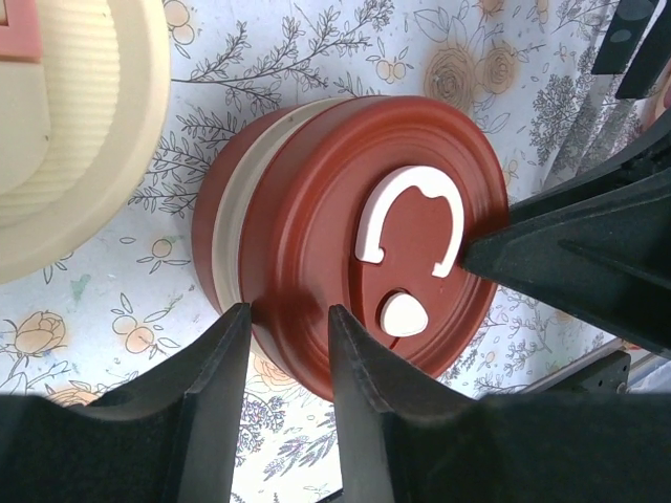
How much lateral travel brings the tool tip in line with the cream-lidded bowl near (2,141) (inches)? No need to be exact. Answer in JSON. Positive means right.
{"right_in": -3}
